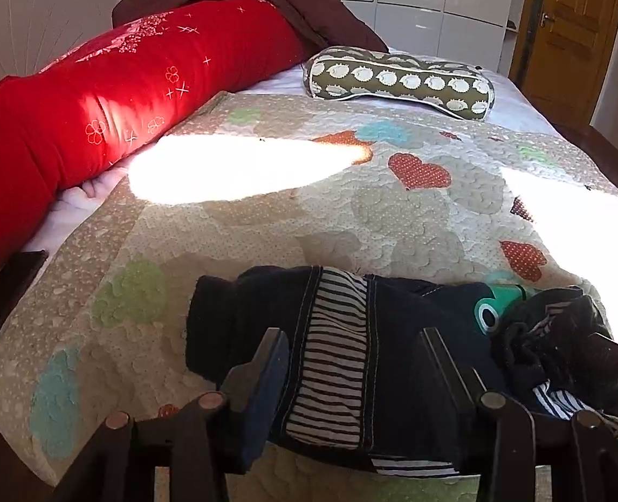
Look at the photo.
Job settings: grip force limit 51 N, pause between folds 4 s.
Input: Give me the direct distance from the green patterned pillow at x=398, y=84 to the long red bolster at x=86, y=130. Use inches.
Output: approx. 22.6 inches
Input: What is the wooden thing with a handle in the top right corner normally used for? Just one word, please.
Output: Entry
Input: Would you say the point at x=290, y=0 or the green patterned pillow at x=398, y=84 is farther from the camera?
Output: the point at x=290, y=0
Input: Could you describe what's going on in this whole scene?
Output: Dark clothing with striped panels lies on a patterned quilt spread over a bed, with black gripper fingers reaching in from the bottom. Red bedding runs along the left side and a green patterned pillow sits further back. Bright sunlight falls across parts of the bed, and there are white cabinets and a wooden door in the background.
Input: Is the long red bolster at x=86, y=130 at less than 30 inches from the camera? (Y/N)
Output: Y
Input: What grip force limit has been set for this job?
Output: The grip force limit is set to 51 N.
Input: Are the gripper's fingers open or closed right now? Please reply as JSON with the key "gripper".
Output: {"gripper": "open"}
